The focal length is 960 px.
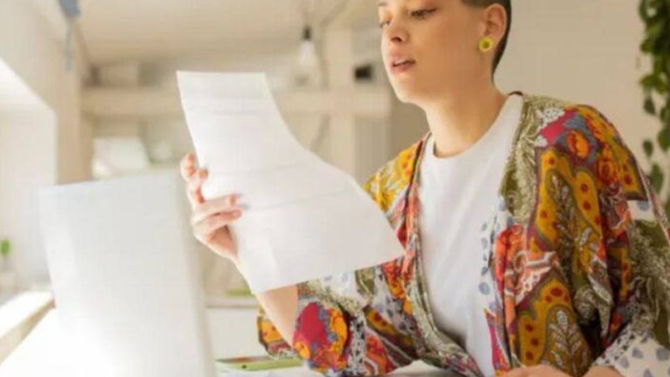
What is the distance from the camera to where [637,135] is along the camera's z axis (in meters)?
3.56

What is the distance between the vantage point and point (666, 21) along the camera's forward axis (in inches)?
119

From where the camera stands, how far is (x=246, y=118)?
37.4 inches

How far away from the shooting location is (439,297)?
1.28 metres

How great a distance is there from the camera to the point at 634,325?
1109 millimetres

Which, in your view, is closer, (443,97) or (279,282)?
(279,282)

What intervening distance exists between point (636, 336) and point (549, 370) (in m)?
0.18

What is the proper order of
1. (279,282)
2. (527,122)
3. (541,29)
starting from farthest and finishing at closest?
1. (541,29)
2. (527,122)
3. (279,282)

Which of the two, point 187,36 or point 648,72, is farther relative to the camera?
point 187,36

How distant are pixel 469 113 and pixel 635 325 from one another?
1.20 feet

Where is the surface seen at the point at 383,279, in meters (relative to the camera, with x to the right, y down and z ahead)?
(0.07, 0.13, 1.34)

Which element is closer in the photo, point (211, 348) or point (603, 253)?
point (211, 348)

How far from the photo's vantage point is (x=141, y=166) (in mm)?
5346

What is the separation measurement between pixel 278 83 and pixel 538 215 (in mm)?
4349

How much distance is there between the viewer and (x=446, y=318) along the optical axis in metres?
1.29

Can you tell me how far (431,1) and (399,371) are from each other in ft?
1.73

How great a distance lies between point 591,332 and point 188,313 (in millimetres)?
587

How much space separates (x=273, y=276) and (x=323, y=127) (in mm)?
4233

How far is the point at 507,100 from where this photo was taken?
134cm

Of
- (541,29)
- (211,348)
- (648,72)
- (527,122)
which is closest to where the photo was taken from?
(211,348)

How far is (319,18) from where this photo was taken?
497cm

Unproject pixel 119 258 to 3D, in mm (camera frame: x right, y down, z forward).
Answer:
(-204, 67, 901)

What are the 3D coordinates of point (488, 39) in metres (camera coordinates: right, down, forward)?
(0.21, -0.20, 1.30)
